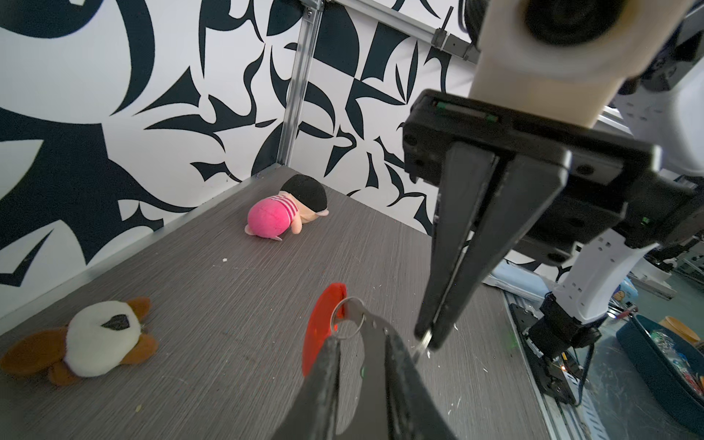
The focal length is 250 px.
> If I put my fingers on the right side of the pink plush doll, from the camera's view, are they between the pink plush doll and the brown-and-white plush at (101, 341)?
no
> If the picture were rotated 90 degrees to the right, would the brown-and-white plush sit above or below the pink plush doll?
above
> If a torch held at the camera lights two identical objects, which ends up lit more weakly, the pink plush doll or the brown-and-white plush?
the pink plush doll
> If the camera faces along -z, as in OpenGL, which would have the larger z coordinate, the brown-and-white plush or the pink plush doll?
the brown-and-white plush
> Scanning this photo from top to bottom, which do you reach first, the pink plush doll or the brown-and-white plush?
the pink plush doll
